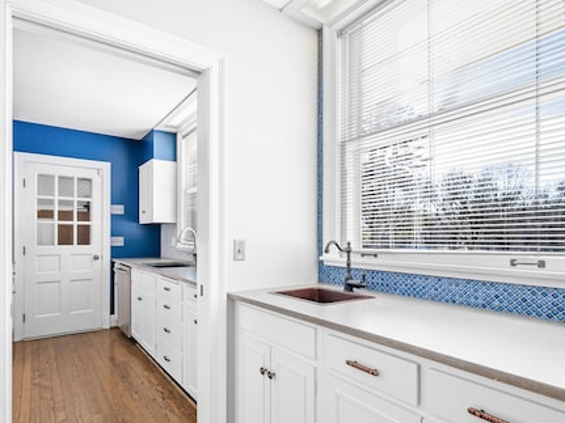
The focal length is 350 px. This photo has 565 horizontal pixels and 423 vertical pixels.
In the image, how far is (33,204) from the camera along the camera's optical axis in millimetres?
4016

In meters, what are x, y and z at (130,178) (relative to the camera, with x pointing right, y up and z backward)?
(-2.17, 0.45, -4.84)

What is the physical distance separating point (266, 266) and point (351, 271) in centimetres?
51

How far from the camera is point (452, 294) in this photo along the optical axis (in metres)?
1.66

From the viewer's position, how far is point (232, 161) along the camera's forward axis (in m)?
1.95

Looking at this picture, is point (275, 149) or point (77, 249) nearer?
point (275, 149)

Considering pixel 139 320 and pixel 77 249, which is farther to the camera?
pixel 77 249

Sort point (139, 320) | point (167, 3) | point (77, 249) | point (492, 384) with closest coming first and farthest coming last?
point (492, 384) < point (167, 3) < point (139, 320) < point (77, 249)

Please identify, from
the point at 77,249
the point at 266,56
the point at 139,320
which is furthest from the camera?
the point at 77,249

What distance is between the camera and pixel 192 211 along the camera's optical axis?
420 centimetres

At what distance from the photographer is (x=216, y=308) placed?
72.2 inches

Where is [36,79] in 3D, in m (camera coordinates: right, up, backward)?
(-2.20, 1.16, -3.04)

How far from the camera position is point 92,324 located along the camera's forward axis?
4.24 m

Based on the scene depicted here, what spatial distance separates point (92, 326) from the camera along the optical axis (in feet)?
13.9

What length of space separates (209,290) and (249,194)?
0.59m

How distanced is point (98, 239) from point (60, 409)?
2.54m

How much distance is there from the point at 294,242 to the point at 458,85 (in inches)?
47.0

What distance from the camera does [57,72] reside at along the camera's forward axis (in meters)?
2.94

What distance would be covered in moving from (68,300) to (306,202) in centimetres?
354

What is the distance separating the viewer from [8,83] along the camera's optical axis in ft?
4.30

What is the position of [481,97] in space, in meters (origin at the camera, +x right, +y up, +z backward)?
(0.88, 0.50, -1.66)

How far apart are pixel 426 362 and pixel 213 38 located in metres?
1.83

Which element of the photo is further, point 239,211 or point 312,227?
point 312,227
